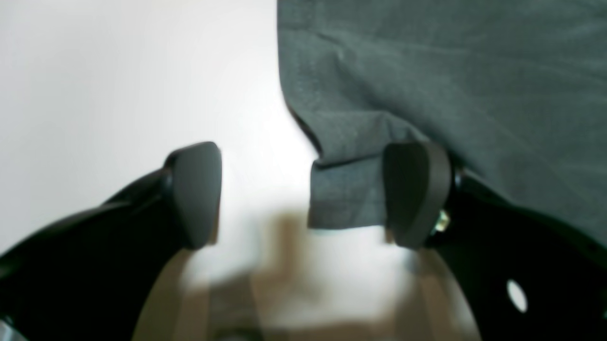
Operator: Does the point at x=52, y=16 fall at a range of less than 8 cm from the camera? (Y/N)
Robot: N
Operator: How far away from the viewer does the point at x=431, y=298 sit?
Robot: 11.9 cm
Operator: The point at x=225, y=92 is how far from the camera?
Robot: 12.4 cm
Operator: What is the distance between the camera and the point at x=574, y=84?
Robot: 11.1 cm
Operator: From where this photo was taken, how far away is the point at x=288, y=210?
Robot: 12.2 cm
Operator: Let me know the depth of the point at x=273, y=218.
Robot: 12.2 cm
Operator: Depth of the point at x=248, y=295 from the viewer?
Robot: 12.2 cm
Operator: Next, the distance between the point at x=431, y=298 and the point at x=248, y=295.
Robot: 8.6 cm
